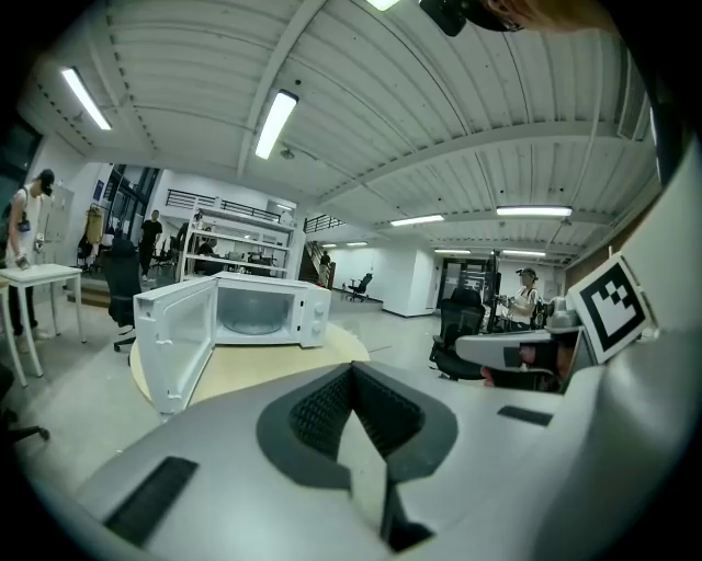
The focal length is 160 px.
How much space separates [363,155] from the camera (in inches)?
83.92

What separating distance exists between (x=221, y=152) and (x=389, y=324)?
516.7 centimetres

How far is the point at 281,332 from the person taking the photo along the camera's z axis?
0.655 metres

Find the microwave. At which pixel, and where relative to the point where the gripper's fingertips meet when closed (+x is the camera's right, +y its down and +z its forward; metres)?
[270,309], offset (-0.405, 0.089, 0.670)

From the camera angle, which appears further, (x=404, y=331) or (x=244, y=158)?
(x=404, y=331)

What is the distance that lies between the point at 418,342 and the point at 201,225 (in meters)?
4.550

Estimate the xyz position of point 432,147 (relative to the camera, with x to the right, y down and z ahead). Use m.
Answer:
(1.063, -1.720, 1.646)

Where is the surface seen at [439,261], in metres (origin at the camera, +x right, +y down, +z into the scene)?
(3.126, -0.698, 5.349)

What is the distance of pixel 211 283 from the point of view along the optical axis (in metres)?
0.415

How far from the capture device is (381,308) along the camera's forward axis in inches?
221.42

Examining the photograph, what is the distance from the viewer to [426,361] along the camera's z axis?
2.296 metres

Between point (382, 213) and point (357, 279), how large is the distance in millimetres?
2652

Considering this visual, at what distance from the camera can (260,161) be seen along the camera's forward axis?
2398mm

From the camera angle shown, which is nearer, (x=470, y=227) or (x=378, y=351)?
(x=378, y=351)

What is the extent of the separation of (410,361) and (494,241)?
14.830ft

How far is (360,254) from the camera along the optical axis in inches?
233.01

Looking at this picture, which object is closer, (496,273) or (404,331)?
(496,273)

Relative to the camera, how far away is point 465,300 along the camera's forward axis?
1600 mm
